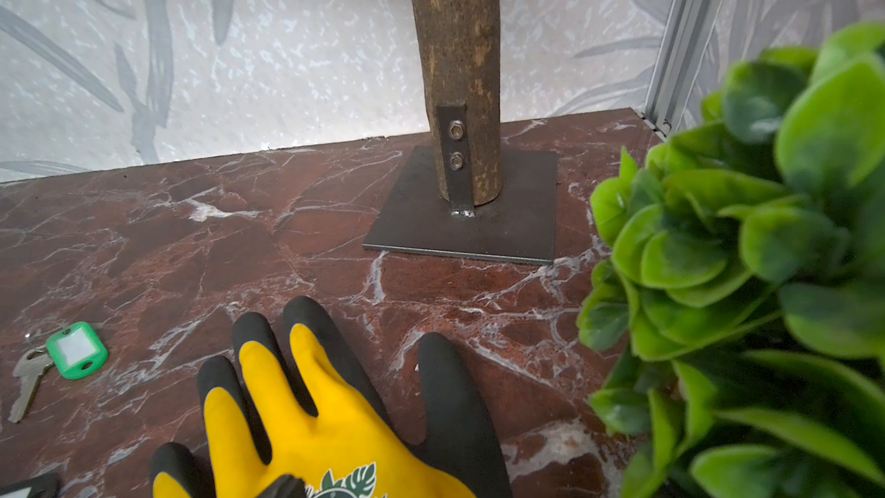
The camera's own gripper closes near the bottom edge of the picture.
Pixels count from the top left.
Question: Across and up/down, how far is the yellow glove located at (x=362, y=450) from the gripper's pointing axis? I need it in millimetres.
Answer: Go 44 millimetres to the left and 28 millimetres down.

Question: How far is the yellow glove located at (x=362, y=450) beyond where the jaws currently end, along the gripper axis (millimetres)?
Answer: Still 36 millimetres.

